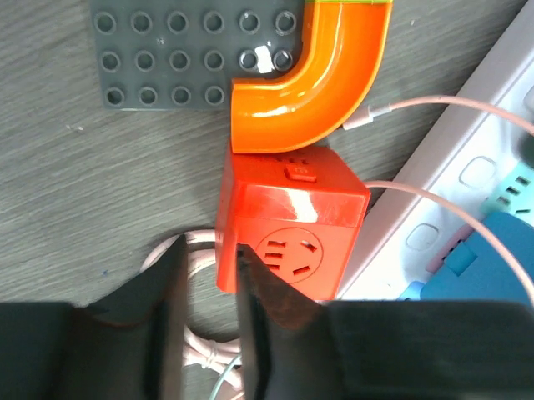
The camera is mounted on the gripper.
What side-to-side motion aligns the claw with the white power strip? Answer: 13.4 centimetres right.
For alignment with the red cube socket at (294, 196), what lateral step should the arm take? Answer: 3.4 centimetres right.
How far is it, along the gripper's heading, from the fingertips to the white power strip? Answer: ~5.8 centimetres.
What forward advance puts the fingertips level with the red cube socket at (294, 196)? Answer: ~1.3 centimetres.
